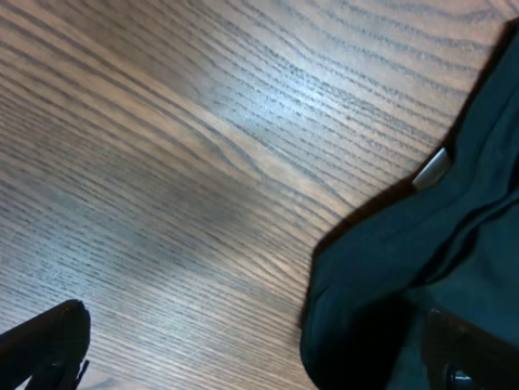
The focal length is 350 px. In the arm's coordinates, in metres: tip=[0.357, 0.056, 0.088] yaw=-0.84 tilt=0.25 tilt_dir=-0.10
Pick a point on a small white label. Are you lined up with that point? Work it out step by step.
Small white label: at (433, 168)
Where the gripper would land: (222, 208)
Error right in the picture ≈ 0.122 m
Error up in the picture ≈ 0.018 m
Picture right, in the arm's axes = (cos(yaw), sin(yaw)) = (cos(-0.84), sin(-0.84)) = (0.667, -0.745)
Picture up, in the arm's axes = (-sin(yaw), cos(yaw)) = (0.745, 0.667)
Move = error right * picture right + error up * picture up = 0.122 * (0.667, -0.745) + 0.018 * (0.745, 0.667) = (0.095, -0.079) m
New position = tip + move = (0.357, 0.056) + (0.095, -0.079) = (0.452, -0.023) m
Distance to move = sqrt(0.095^2 + (-0.079)^2) = 0.124 m
Lined up (within 0.02 m)? 0.124 >= 0.02, so no
